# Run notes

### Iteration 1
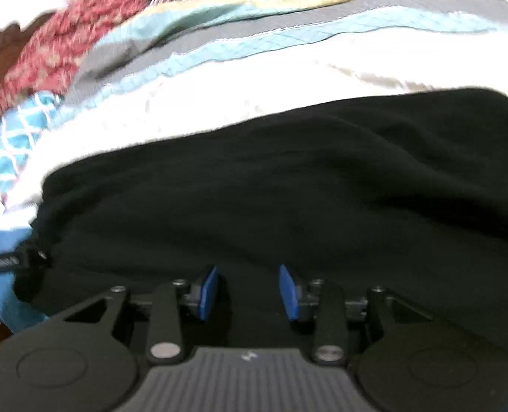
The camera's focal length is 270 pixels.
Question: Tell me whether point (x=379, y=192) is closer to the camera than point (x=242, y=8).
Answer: yes

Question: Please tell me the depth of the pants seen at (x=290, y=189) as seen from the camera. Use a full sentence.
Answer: From the lens, the pants seen at (x=290, y=189) is about 14.6 cm away.

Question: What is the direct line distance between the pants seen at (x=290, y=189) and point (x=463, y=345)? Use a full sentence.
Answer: Measured in 3D, the distance from the pants seen at (x=290, y=189) to point (x=463, y=345) is 11.2 cm.


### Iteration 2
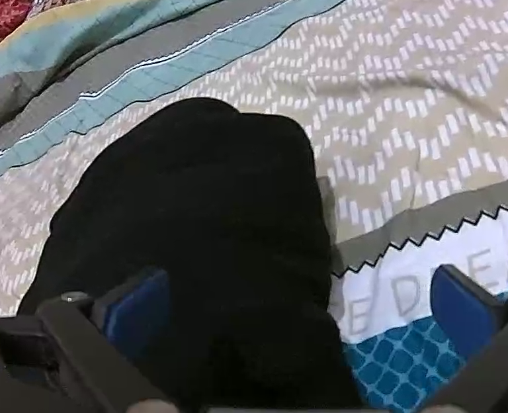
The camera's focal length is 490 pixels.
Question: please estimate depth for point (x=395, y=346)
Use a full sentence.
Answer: The estimated depth of point (x=395, y=346) from the camera is 20.8 cm.

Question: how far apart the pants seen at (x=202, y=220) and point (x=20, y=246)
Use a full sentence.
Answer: Going straight from the pants seen at (x=202, y=220) to point (x=20, y=246) covers 32.3 cm.

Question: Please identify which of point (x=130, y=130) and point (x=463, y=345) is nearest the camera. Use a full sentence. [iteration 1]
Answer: Of point (x=130, y=130) and point (x=463, y=345), the lower depth value goes to point (x=463, y=345).

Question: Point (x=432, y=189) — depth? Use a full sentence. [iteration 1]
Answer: Along the camera's viewing axis, point (x=432, y=189) is 11.7 cm out.

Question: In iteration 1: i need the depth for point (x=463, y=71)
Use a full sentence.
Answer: Looking through the camera, point (x=463, y=71) is about 17.8 cm away.

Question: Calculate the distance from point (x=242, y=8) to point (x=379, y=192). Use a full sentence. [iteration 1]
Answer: The direct distance between point (x=242, y=8) and point (x=379, y=192) works out to 49.9 cm.

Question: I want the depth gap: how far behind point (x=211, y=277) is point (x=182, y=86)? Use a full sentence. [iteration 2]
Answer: The depth gap between point (x=211, y=277) and the farther point (x=182, y=86) is 31.1 cm.

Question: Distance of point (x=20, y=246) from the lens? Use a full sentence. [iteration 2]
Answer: Point (x=20, y=246) lies at roughly 45.7 cm from the camera.

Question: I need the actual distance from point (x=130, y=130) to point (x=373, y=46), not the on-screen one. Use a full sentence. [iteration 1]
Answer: The segment joining point (x=130, y=130) and point (x=373, y=46) has a length of 34.4 cm.

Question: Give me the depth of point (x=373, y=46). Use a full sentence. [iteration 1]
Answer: The estimated depth of point (x=373, y=46) from the camera is 24.9 cm.

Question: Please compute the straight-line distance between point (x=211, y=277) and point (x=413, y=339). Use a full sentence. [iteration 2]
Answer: The direct distance between point (x=211, y=277) and point (x=413, y=339) works out to 9.1 cm.

